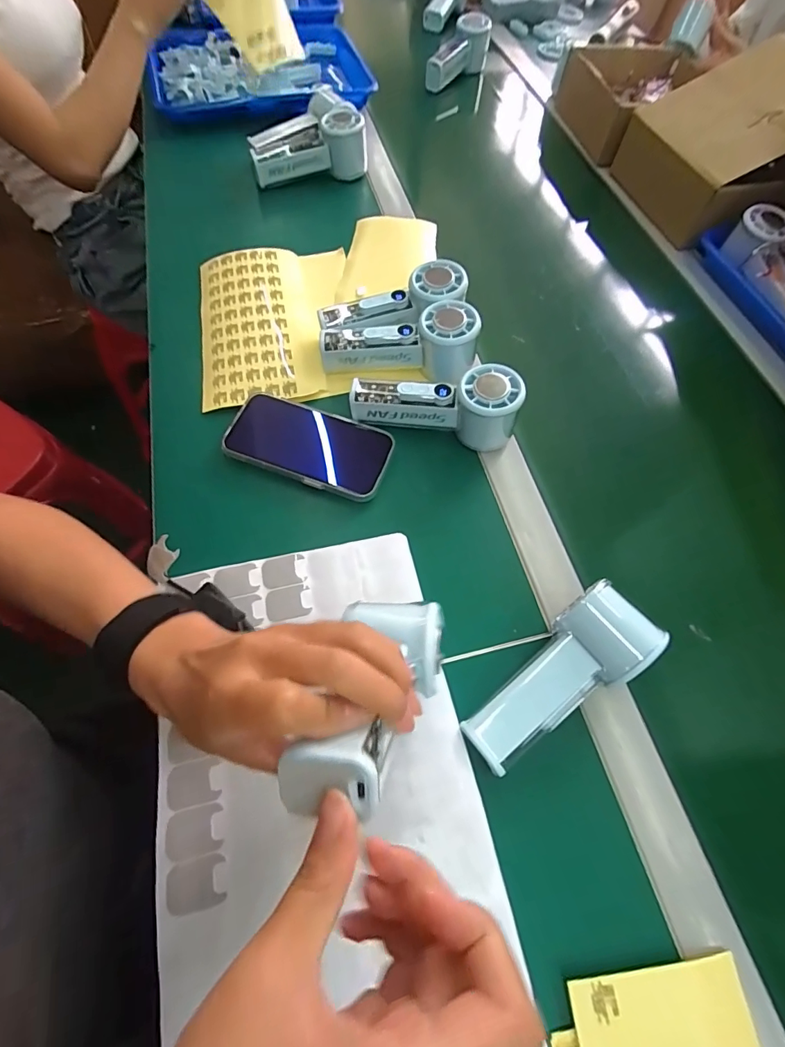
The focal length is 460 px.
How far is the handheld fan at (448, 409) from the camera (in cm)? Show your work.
Edges: (350, 414), (526, 394)
Actual size ~ 16.3 cm
Apparent size = sqrt((526 - 350)**2 + (414 - 394)**2) = 177 px
Distance = focal length * actual size / apparent size = 460 * 16.3 / 177 = 42.4 cm
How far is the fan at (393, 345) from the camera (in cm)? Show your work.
Edges: (321, 332), (476, 347)
Actual size ~ 15.3 cm
Apparent size = sqrt((476 - 321)**2 + (347 - 332)**2) = 156 px
Distance = focal length * actual size / apparent size = 460 * 15.3 / 156 = 45.1 cm
